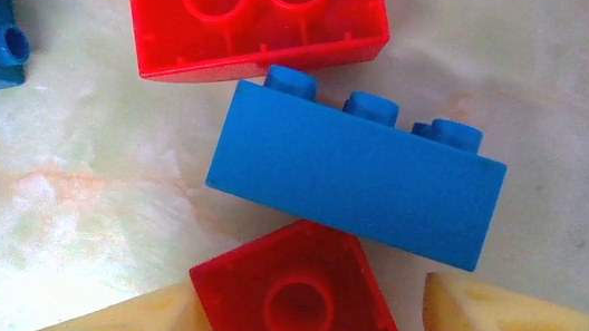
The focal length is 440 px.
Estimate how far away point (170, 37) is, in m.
0.08
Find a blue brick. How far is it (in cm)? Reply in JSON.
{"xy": [416, 192], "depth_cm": 7.3}
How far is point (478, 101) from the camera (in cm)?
10.4
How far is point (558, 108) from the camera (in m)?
0.10
